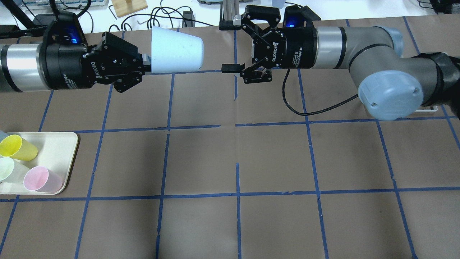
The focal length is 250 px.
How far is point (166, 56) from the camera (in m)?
0.411
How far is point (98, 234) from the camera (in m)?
0.763
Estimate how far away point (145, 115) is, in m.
0.922
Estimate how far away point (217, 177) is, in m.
0.809
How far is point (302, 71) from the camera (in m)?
0.956
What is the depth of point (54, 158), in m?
0.867
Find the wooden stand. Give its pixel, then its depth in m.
(122, 8), 1.260 m
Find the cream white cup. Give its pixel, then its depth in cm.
(11, 170), 77.9 cm
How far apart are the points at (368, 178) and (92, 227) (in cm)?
86.8
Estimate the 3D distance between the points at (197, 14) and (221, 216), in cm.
95.6
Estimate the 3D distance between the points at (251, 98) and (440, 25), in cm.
84.1
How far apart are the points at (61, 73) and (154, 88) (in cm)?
58.4
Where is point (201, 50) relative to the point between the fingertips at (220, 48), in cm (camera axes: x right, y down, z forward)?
-3.1, 2.2, -5.4
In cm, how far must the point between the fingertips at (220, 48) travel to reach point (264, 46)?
8.4
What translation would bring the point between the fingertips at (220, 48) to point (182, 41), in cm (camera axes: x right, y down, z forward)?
-6.1, 1.0, -6.2
